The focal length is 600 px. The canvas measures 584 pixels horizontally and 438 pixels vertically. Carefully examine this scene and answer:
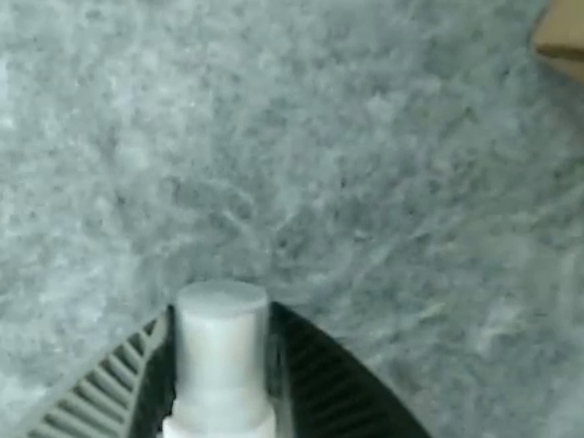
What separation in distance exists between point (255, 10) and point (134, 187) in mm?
39

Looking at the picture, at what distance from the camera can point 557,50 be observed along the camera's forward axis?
0.111m

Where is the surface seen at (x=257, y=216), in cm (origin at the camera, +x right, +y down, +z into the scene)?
(-0.7, 0.0, 11.8)

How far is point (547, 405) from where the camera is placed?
134 millimetres

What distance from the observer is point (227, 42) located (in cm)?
11.0

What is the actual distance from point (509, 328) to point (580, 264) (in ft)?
0.061

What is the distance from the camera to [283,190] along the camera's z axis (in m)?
0.117

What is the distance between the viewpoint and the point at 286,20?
0.110 metres

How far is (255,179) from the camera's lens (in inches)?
4.56

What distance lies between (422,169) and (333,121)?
0.020m

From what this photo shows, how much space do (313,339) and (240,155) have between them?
3.8 cm

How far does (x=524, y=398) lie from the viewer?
0.133m

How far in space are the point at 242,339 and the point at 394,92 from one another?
2.12 inches

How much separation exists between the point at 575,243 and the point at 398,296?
0.118ft

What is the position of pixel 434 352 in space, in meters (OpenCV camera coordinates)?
(0.030, 0.028, 0.128)

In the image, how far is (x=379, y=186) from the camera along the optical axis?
119 millimetres

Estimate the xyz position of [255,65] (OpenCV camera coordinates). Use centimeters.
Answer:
(-0.7, -2.8, 11.1)

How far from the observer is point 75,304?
11.8 cm
